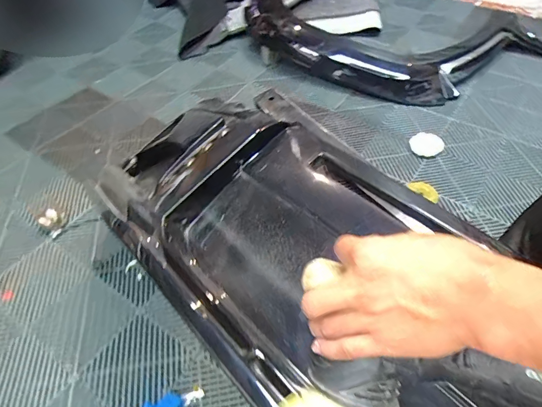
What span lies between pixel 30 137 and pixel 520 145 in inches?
69.33

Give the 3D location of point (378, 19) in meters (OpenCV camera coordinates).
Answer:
(0.505, -0.862, 1.803)

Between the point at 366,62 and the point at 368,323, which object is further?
the point at 366,62

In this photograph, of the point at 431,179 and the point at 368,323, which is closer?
the point at 368,323

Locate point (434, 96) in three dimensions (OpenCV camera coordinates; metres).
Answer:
(0.614, -0.401, 1.437)

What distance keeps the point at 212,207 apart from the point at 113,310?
53.7 centimetres

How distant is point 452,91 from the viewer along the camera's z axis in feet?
4.840

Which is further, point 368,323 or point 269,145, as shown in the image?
point 269,145

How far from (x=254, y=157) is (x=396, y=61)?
4.072ft

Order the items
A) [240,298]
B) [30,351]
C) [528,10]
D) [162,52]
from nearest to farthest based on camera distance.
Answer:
[240,298] → [30,351] → [162,52] → [528,10]

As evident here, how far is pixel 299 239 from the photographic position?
542 millimetres

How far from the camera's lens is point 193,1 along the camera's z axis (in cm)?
185.7

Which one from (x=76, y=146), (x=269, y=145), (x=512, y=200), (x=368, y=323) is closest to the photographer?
(x=368, y=323)

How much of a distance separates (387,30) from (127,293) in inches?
61.51

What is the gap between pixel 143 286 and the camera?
100.2cm

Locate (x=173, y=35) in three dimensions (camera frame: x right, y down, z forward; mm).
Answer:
(-475, -819, 1872)

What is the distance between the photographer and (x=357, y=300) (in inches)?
10.75

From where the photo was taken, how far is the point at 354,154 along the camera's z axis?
132.8 cm

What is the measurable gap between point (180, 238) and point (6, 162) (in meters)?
1.173

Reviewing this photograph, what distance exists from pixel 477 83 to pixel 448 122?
259 millimetres

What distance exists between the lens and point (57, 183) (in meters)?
1.202

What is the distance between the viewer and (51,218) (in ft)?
3.688

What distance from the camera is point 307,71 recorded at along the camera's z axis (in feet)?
5.231
